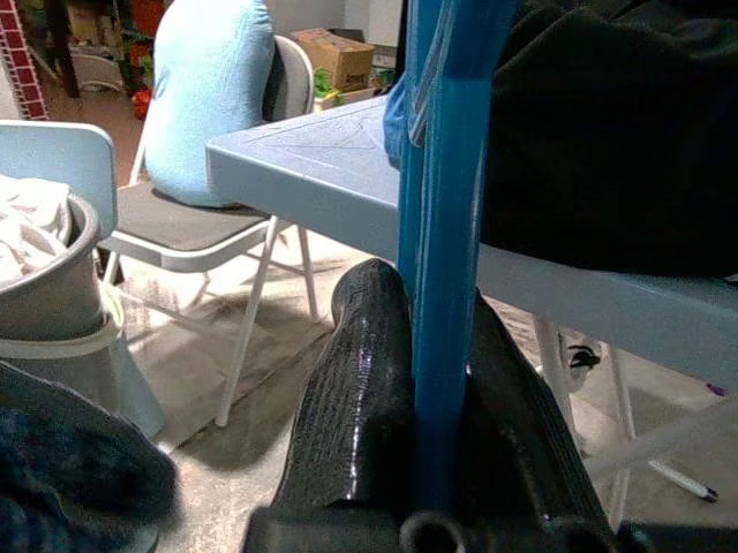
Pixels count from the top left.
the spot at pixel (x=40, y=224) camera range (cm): 59.5
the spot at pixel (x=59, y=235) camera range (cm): 61.2
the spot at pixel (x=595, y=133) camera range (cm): 24.7
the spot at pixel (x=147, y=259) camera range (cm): 90.2
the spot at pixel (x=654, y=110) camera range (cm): 24.4
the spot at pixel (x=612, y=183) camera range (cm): 25.5
